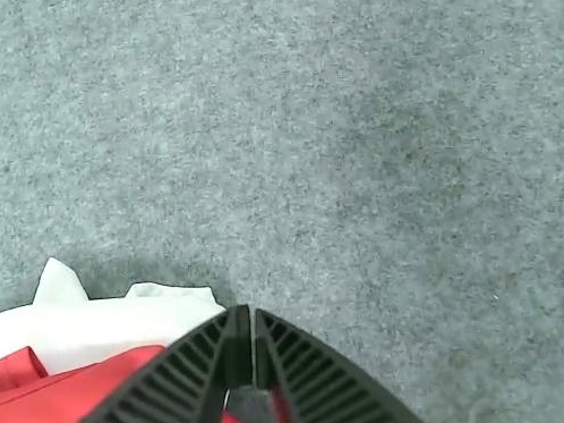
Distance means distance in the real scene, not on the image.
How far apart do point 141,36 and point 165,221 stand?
4.95 inches

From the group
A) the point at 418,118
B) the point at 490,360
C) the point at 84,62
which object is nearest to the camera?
the point at 490,360

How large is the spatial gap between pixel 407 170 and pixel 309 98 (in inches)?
2.97

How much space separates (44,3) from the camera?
0.357 meters

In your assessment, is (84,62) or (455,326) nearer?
(455,326)

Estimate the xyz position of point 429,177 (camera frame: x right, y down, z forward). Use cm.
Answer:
(8.7, -2.0, 30.4)

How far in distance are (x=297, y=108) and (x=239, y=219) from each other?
78mm

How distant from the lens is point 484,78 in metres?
0.312

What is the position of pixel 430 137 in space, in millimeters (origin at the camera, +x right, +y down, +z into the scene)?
(89, -44, 308)

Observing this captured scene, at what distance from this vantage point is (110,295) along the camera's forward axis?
311 millimetres

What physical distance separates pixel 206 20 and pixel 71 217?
154 millimetres

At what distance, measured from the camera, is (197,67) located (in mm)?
335

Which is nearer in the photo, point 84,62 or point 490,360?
point 490,360

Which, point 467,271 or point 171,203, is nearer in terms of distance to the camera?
point 467,271

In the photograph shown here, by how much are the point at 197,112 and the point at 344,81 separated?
0.095 m

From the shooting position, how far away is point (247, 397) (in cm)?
29.1

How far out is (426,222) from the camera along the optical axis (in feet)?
0.981

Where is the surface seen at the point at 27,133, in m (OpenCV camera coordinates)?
(-0.167, -0.051, 0.340)

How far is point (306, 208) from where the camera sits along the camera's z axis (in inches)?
12.17

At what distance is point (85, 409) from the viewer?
8.55 inches

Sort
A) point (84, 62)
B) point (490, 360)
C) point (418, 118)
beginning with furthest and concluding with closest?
point (84, 62) → point (418, 118) → point (490, 360)

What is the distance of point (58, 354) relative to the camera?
0.804 feet

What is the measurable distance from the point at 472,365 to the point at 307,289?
3.95 inches
